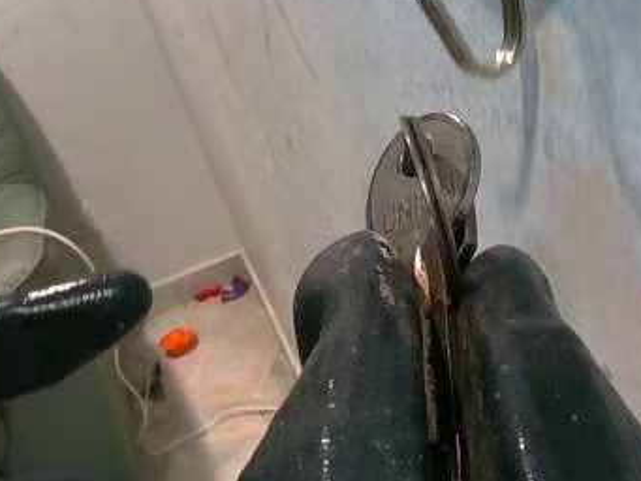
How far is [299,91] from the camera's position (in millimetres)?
402

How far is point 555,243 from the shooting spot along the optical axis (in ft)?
0.553

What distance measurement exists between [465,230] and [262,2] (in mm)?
332

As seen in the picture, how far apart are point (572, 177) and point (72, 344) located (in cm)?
14.4

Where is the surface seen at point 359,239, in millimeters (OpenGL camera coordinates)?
(5, 0, -98)

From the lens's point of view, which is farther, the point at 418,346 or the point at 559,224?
the point at 559,224

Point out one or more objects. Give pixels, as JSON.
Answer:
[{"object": "key", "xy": [422, 190]}]

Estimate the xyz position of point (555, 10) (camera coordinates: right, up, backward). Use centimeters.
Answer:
(4.2, 4.1, -13.4)

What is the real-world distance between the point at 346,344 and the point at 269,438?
0.50 inches

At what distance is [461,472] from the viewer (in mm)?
78

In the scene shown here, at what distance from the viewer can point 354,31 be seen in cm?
26.6

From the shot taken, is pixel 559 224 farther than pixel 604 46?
Yes

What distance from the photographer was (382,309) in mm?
81

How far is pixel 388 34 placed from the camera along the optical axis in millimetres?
233

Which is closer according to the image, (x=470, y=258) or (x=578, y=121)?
(x=470, y=258)

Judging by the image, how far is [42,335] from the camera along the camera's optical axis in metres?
0.216

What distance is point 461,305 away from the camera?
0.090 meters
